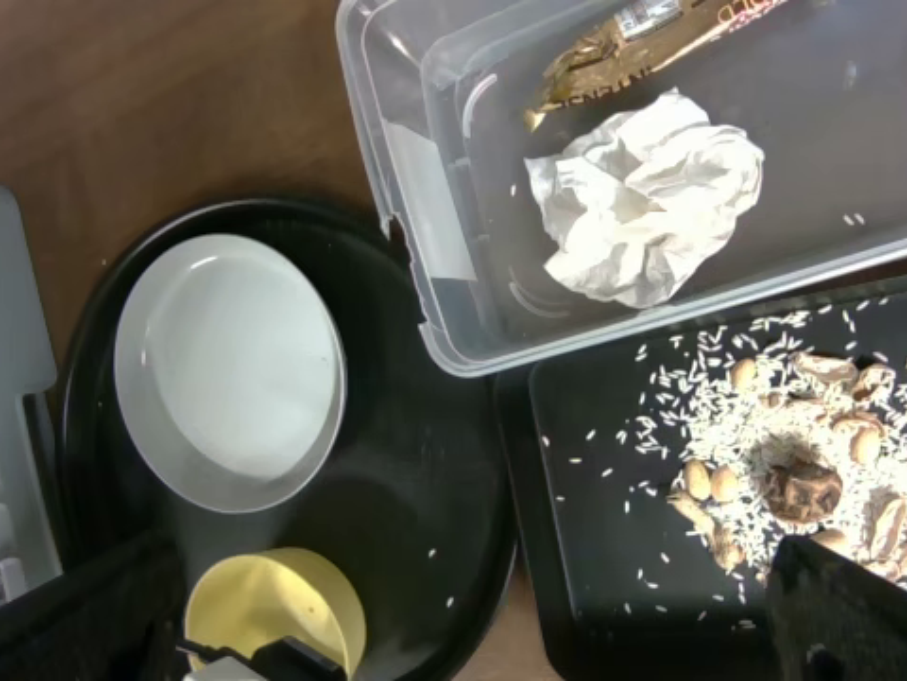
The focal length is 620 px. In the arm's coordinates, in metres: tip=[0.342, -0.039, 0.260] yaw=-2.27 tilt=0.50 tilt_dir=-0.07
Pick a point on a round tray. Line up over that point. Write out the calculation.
Round tray: at (399, 511)
Going straight down, the gripper lands at: (617, 387)
Error right in the image ~ -0.137 m
Error up in the image ~ -0.086 m
Image right, in the arm's axes = (cos(yaw), sin(yaw)) = (cos(-2.27), sin(-2.27)) = (-0.644, -0.765)
Image up, in the arm's axes = (-sin(yaw), cos(yaw)) = (0.765, -0.644)
Move = error right * image right + error up * image up = -0.137 * (-0.644, -0.765) + (-0.086) * (0.765, -0.644) = (0.022, 0.160) m
New position = tip + move = (0.342, -0.039) + (0.022, 0.160) = (0.364, 0.121) m
Distance to move = sqrt(0.022**2 + 0.160**2) = 0.162 m
Lined up already (within 0.02 m)? 0.162 >= 0.02, so no
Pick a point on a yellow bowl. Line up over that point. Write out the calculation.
Yellow bowl: at (274, 594)
Going straight down, the gripper lands at: (617, 387)
Error right in the image ~ -0.223 m
Error up in the image ~ -0.148 m
Image right, in the arm's axes = (cos(yaw), sin(yaw)) = (cos(-2.27), sin(-2.27)) = (-0.644, -0.765)
Image up, in the arm's axes = (-sin(yaw), cos(yaw)) = (0.765, -0.644)
Move = error right * image right + error up * image up = -0.223 * (-0.644, -0.765) + (-0.148) * (0.765, -0.644) = (0.030, 0.266) m
New position = tip + move = (0.342, -0.039) + (0.030, 0.266) = (0.372, 0.227) m
Distance to move = sqrt(0.030**2 + 0.266**2) = 0.268 m
Lined up already (within 0.02 m)? 0.268 >= 0.02, so no
